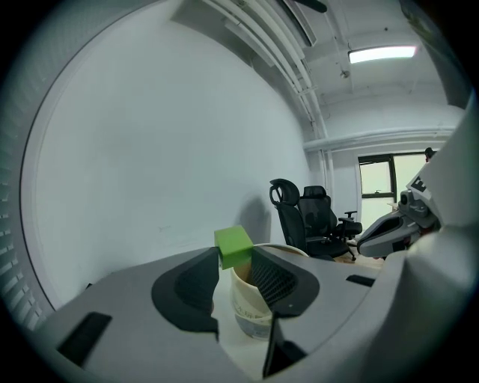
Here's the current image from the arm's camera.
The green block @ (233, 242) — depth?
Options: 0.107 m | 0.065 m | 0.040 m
0.107 m
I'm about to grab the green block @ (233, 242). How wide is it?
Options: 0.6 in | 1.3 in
1.3 in
